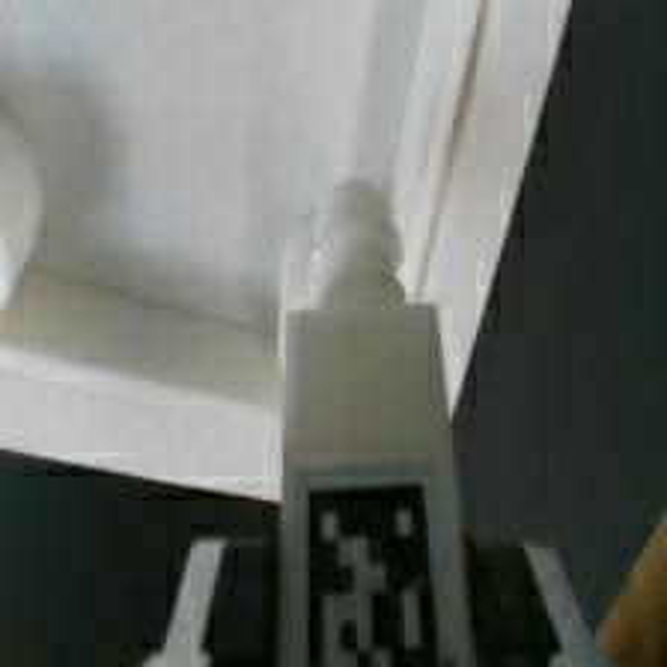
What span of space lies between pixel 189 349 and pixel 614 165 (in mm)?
157

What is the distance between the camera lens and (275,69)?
148 mm

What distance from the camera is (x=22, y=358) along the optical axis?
0.495 ft

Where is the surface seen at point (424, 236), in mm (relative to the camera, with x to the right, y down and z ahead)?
(27, -16, 147)

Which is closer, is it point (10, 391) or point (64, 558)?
point (10, 391)

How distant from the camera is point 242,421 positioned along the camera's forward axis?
0.163 meters

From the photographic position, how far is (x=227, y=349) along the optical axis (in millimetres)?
169

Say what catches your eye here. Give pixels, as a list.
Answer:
- leg (364, 418)

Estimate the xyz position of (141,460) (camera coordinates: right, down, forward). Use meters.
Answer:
(-0.070, 0.026, 0.167)

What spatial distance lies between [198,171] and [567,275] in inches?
5.57

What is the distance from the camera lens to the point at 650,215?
18.0cm

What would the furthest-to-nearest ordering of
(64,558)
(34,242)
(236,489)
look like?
(64,558)
(236,489)
(34,242)

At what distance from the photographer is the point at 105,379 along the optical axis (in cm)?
15.3

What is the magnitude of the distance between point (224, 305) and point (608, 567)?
218mm

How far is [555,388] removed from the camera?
207 mm

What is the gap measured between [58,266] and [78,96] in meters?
0.038

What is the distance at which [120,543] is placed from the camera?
0.223m

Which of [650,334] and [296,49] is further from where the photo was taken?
[650,334]
